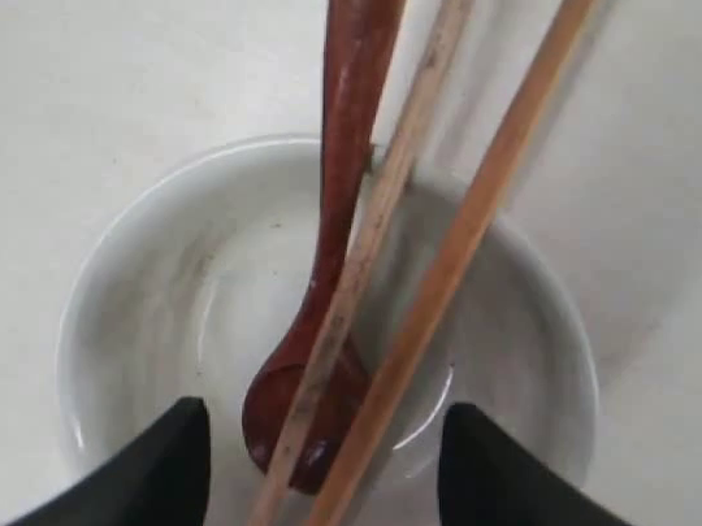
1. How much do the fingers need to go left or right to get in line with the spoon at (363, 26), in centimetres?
0.9cm right
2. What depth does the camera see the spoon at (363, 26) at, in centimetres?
11.5cm
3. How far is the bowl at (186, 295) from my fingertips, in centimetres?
8.6cm
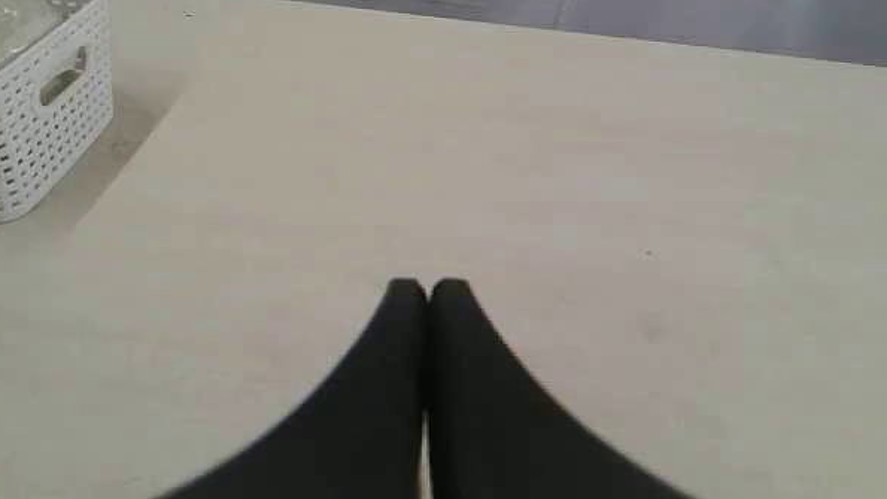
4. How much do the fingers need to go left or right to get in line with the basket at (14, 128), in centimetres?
20.2cm left
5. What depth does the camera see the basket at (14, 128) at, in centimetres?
38.2cm
